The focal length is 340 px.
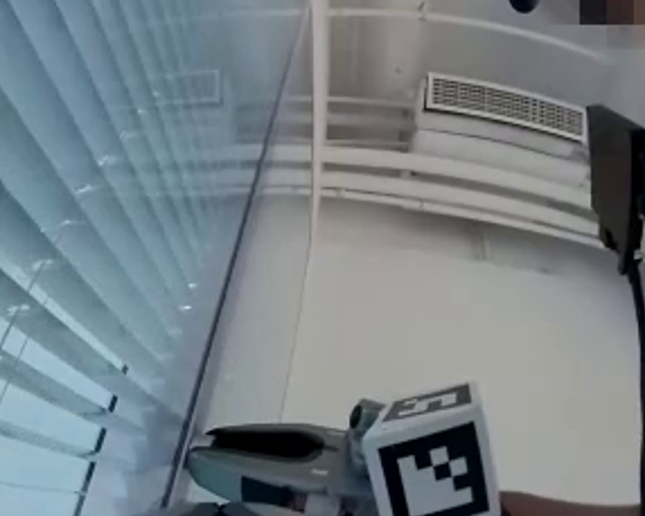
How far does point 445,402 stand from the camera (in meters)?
0.185

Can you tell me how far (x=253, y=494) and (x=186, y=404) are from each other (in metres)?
0.083

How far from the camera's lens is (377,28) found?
199.7cm

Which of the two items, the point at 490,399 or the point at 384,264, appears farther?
the point at 384,264

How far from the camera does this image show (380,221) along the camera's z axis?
7.677 ft

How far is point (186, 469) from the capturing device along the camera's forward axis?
7.86 inches

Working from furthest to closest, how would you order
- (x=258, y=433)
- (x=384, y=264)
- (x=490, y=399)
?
(x=384, y=264)
(x=490, y=399)
(x=258, y=433)

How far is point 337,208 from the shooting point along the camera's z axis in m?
2.356

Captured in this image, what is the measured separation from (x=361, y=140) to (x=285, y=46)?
1.805 meters

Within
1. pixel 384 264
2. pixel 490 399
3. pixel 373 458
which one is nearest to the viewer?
pixel 373 458

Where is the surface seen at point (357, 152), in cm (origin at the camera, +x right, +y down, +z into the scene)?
(19.8, -56.5, 189.7)

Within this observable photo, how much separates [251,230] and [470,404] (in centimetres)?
28.0

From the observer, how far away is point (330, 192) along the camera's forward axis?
2.005 m

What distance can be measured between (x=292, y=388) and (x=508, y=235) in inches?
76.63

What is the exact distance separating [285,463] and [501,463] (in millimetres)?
1758

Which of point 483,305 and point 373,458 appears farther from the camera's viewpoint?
point 483,305

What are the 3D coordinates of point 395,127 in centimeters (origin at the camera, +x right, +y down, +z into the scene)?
(48.3, -82.7, 224.6)

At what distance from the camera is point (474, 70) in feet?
7.037

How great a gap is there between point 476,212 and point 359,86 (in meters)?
1.063

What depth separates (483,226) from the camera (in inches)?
98.66

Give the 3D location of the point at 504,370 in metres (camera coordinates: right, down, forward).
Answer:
(0.999, 0.556, 1.784)

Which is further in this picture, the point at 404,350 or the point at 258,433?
the point at 404,350

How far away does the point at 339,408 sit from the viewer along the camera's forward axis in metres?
1.473
